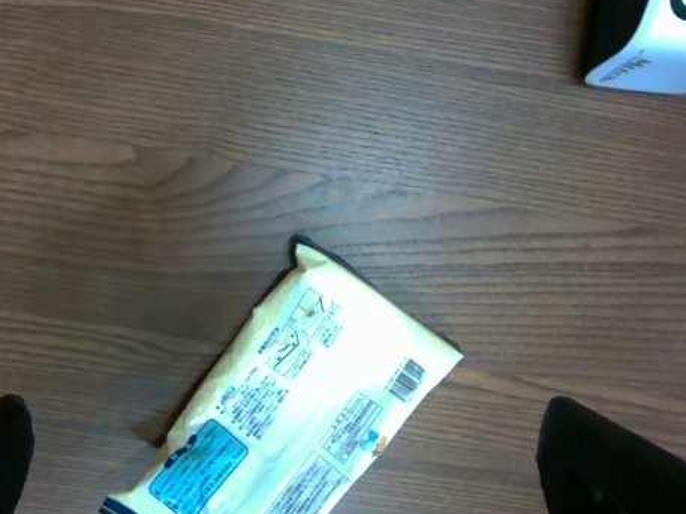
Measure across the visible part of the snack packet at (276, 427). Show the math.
True size ≈ 11.4 cm
Edge pixels: (208, 377), (351, 483)
Apparent size = √((351 - 208)² + (483 - 377)²) = 178 px
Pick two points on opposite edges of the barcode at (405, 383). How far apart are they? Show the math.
True size ≈ 2.5 cm
Edge pixels: (397, 397), (417, 364)
Apparent size = √((417 - 397)² + (397 - 364)²) = 39 px
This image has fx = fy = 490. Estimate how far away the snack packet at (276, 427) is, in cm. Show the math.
Distance from the camera = focal length · true size / apparent size = 490 · 11.4 / 178 = 31.4 cm
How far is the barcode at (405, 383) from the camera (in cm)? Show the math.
Distance from the camera = focal length · true size / apparent size = 490 · 2.5 / 39 = 31.4 cm
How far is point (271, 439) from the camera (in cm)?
31.2
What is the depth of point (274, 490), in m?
0.30
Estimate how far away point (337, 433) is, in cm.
30.5
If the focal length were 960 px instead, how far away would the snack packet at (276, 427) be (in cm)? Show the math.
Distance from the camera = focal length · true size / apparent size = 960 · 11.4 / 178 = 61.5 cm
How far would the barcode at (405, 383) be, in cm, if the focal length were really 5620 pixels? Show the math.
Distance from the camera = focal length · true size / apparent size = 5620 · 2.5 / 39 = 360.3 cm
